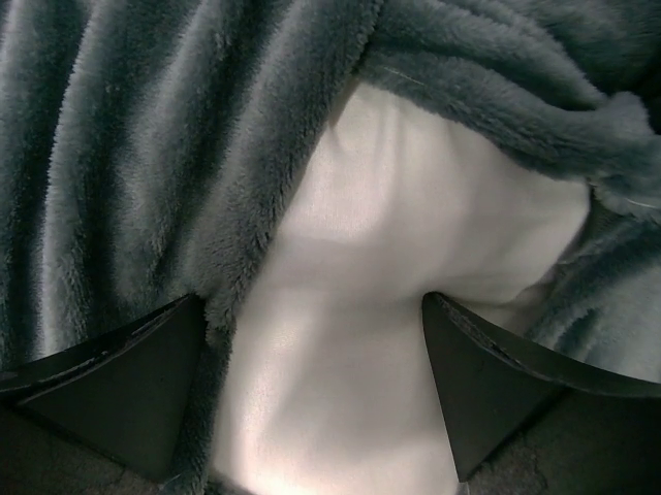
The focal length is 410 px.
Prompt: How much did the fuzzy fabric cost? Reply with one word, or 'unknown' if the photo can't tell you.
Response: Unknown

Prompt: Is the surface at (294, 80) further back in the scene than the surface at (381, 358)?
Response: No.

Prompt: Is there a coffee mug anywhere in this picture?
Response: No, there is no coffee mug in view.

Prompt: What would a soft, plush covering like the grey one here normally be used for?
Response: It is normally used to keep someone warm and cozy.

